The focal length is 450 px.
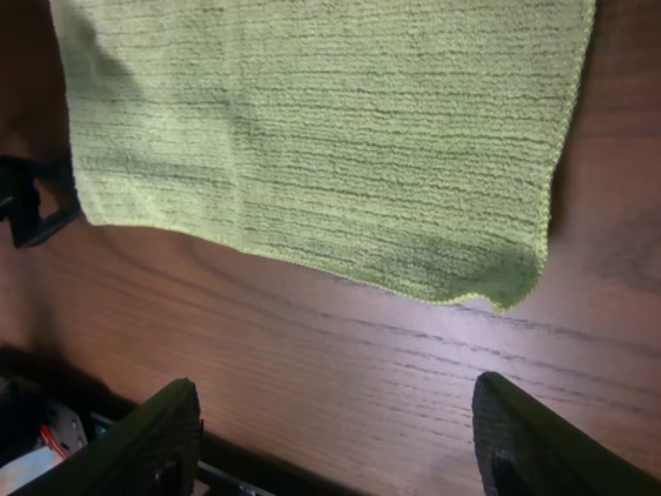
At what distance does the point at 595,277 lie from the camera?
0.17 m

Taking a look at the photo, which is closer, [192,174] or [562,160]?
[562,160]

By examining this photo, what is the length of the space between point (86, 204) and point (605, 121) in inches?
12.04

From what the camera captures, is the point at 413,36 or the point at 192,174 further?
the point at 192,174

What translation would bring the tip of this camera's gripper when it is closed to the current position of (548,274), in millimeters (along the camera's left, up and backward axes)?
(-89, 24, -86)

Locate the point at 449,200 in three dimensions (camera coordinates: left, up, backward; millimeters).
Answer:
(-51, 20, -192)

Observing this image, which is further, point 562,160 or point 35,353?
point 35,353

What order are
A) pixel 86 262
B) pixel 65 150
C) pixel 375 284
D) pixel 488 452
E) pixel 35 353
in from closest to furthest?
pixel 488 452 < pixel 375 284 < pixel 65 150 < pixel 86 262 < pixel 35 353

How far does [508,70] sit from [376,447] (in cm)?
20.8

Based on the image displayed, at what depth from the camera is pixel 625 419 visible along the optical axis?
0.18 meters

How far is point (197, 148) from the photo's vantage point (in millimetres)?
253

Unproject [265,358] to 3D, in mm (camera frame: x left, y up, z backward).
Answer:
(41, -70, -283)

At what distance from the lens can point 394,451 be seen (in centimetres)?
25.4

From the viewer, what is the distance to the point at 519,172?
0.17 m

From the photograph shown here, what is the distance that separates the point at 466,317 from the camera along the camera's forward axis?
8.08 inches

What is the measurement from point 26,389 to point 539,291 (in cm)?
46.9

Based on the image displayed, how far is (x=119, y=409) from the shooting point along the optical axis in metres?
0.39

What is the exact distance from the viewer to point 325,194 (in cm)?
22.1

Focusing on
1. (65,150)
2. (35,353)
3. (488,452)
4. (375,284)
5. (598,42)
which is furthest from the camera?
(35,353)

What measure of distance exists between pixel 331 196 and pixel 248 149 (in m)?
0.05

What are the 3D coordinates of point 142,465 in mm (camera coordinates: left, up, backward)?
(31, -36, -73)

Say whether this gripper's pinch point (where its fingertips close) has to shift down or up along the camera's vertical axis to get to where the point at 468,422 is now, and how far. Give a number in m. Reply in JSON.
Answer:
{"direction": "down", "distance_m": 0.052}

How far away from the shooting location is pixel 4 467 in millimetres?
400

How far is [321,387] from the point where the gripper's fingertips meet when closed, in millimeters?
178

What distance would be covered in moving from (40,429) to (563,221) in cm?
47.9

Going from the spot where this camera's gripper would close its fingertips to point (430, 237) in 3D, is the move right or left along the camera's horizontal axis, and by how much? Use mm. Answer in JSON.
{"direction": "right", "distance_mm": 45}

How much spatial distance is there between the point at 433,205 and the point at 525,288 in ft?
0.17
